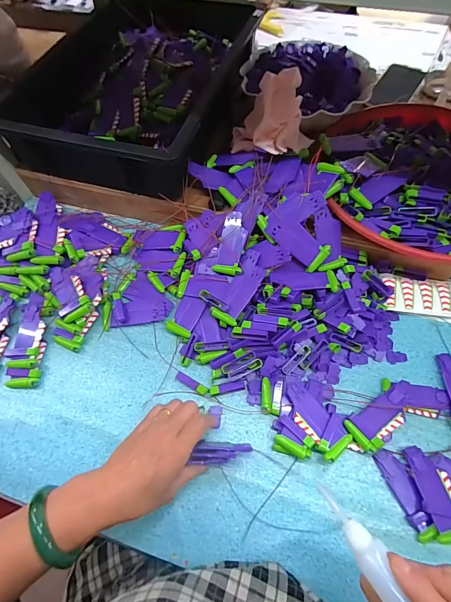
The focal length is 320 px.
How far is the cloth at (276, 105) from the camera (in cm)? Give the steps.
Opposite edges: (280, 71), (280, 155)
Physical size ≈ 12.0 cm
Apparent size = 155 - 71 = 84 px
Distance = focal length · physical size / apparent size = 320 · 12.0 / 84 = 45.7 cm
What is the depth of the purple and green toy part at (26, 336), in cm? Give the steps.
Opposite edges: (34, 292), (19, 389)
Physical size ≈ 13.6 cm
Apparent size = √((34 - 19)² + (389 - 292)²) = 98 px
Distance = focal length · physical size / apparent size = 320 · 13.6 / 98 = 44.4 cm
